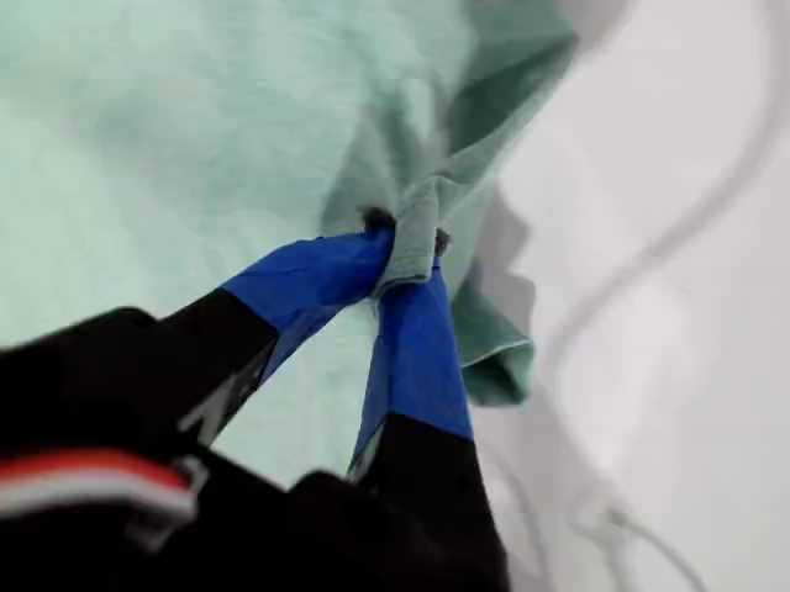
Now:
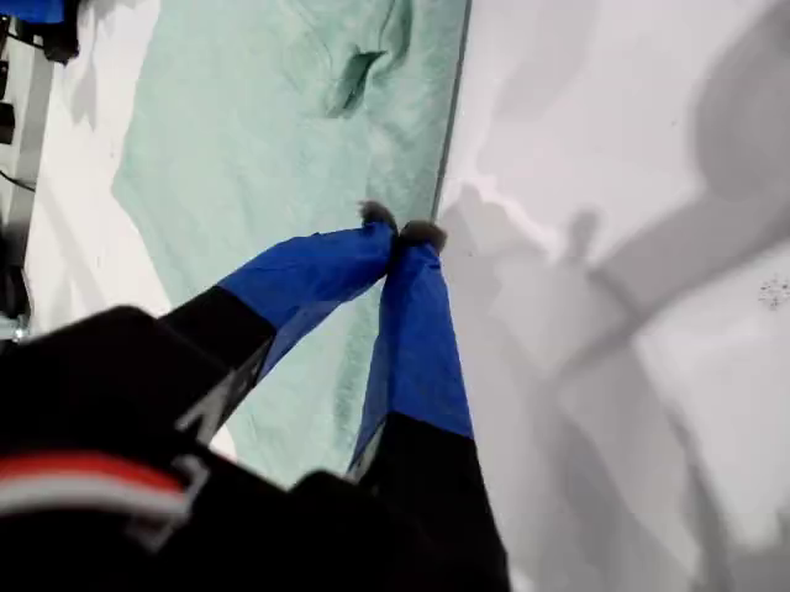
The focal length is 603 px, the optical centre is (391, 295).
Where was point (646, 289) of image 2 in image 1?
[536, 436]
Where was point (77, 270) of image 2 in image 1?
out of view
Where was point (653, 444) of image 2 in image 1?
[555, 529]
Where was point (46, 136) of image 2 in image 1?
out of view
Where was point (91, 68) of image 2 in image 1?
out of view
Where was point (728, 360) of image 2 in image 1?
[591, 478]
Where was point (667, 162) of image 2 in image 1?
[538, 359]
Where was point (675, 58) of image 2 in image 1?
[533, 296]
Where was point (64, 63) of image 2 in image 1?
out of view
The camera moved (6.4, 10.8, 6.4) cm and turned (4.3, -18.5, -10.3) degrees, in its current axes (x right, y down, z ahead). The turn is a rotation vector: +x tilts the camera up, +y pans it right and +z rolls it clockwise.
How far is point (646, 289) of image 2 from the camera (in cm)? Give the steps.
In image 1: (536, 436)
Lens distortion: small
Without the rotation = (536, 436) rotated by (-4.3, 18.5, 10.3) degrees = (735, 556)
Shift in y = 556 - 289 = 267 px
Pixels from centre = 556 - 295 = 261 px
Depth = (focal length * move down - pixels from centre * move ahead) / shift = (603 * 10.8 - 261 * 6.4) / 267 = (6512.4 - 1670.4) / 267 = 4842 / 267 = 18.1 cm
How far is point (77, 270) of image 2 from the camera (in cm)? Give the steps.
In image 1: out of view, so can't triangulate
Depth ~ 58.4 cm
